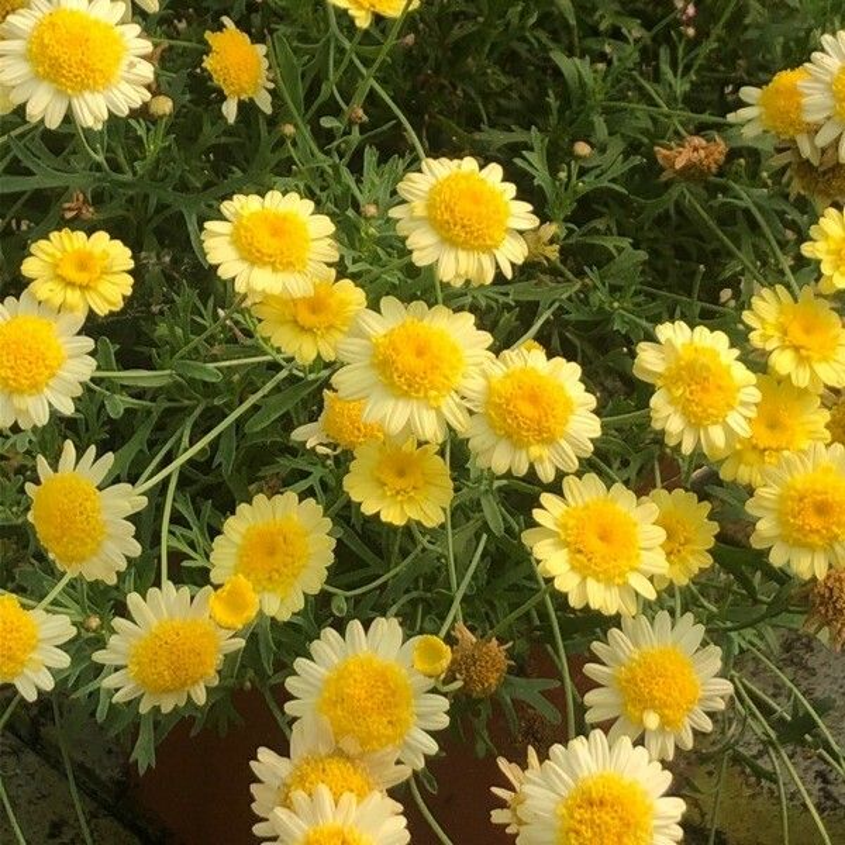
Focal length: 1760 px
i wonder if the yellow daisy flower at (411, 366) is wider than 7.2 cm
No.
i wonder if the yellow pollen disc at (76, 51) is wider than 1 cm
Yes.
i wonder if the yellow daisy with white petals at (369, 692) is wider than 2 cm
Yes.
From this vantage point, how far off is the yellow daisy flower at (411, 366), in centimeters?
Around 42.8 cm.
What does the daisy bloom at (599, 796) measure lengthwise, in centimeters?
Around 3.7 cm.
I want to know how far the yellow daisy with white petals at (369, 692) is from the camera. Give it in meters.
Around 0.421 m.
